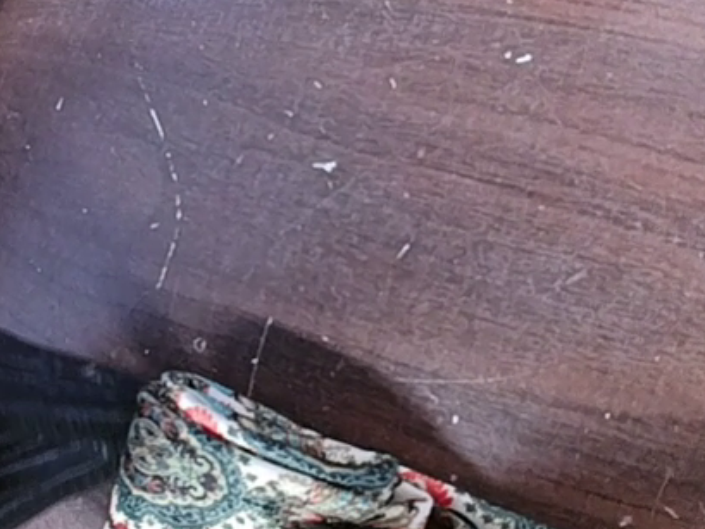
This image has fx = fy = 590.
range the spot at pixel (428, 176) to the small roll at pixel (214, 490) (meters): 0.071
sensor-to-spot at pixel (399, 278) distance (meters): 0.113
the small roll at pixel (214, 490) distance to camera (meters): 0.093
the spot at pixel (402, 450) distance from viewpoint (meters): 0.106
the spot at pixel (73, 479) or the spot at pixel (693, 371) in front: spot at pixel (693, 371)
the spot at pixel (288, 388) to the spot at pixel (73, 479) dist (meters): 0.055
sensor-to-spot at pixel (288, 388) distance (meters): 0.120
